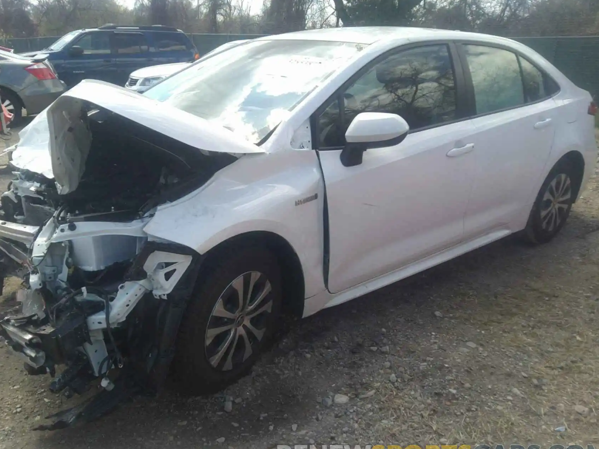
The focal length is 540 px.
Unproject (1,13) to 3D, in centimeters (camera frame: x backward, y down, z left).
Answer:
(-2977, -1183, 1673)

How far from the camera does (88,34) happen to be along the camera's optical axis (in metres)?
12.2

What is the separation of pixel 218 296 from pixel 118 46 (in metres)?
11.6

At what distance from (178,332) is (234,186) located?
735 millimetres

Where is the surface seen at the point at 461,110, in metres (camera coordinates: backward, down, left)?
(-3.62, -0.76, -1.08)

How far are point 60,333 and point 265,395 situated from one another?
109 cm

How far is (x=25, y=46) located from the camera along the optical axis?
2230 centimetres

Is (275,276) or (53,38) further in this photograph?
(53,38)

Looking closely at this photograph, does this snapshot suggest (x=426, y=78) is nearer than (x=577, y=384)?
No

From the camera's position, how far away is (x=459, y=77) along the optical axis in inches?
144

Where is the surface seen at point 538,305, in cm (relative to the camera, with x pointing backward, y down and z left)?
(-373, 56, -165)

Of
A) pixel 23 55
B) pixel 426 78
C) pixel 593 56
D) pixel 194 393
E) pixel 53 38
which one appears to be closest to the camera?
pixel 194 393

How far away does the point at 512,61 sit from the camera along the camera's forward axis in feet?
13.6

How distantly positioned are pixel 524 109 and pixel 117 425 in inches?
137

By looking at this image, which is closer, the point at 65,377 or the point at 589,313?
the point at 65,377

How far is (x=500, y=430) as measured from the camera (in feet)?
8.42

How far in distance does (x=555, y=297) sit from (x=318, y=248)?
199 centimetres

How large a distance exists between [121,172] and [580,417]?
2693 millimetres

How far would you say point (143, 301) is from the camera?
2.38m

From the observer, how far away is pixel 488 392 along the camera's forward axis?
2.83m

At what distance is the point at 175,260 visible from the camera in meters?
2.36

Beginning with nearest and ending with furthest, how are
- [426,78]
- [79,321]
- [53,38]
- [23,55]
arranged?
[79,321] < [426,78] < [23,55] < [53,38]

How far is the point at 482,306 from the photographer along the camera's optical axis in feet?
12.2
